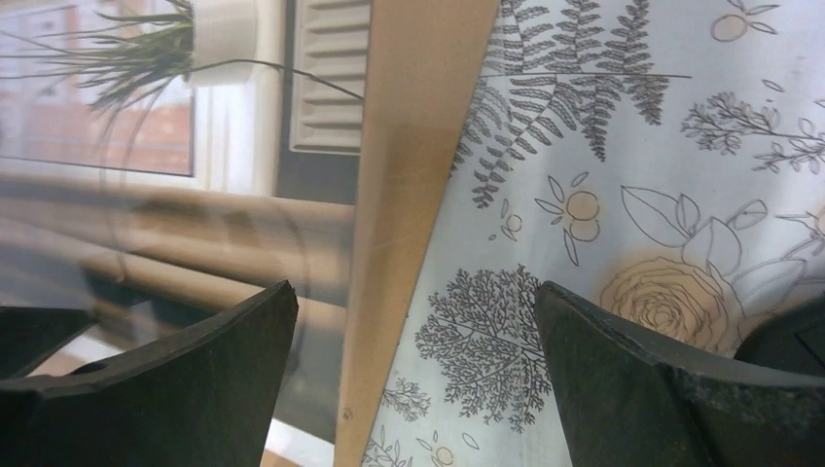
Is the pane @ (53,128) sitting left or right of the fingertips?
Left.
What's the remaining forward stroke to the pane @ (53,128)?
15.5 cm.
